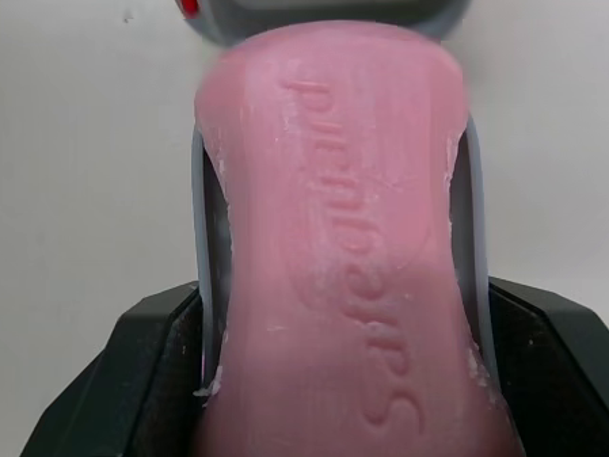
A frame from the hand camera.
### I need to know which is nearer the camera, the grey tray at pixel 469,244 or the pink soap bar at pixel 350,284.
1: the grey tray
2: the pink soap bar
2

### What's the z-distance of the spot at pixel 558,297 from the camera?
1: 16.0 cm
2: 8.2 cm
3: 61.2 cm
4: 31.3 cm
2

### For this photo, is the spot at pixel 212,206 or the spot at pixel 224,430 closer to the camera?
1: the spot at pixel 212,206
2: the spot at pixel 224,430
2

